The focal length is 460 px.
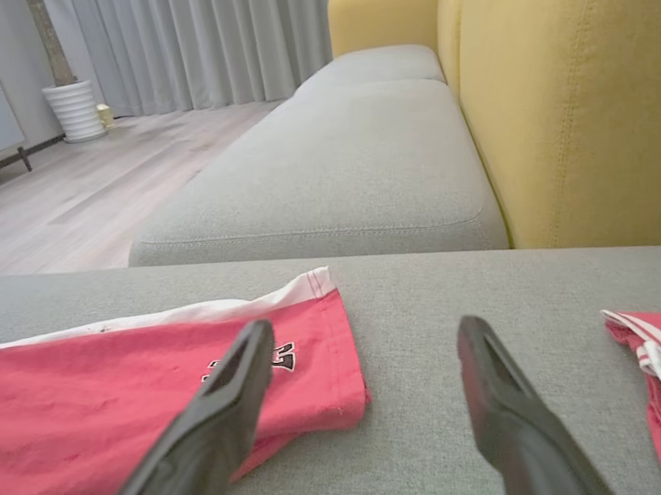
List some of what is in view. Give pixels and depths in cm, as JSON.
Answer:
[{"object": "shorts", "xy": [91, 426], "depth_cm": 23.7}]

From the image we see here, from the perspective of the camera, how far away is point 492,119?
798mm

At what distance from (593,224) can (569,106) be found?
0.440 ft

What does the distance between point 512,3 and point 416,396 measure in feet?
2.092

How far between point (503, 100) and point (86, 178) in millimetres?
2311

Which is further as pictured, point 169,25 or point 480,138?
point 169,25

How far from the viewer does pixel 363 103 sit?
117.0 centimetres

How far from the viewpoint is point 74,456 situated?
216 mm

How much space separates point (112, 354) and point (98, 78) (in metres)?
4.346

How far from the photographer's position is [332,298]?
34.1 centimetres

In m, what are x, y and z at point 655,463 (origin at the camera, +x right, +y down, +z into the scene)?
(0.161, 0.106, 0.203)

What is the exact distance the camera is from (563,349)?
0.925 ft

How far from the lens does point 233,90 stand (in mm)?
3893

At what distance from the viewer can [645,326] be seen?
24.9 cm

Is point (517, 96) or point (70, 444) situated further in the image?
point (517, 96)

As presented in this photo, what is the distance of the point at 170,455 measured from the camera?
7.0 centimetres

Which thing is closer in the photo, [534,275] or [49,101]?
[534,275]

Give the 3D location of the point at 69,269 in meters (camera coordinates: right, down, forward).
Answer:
(-0.816, 0.071, 1.468)
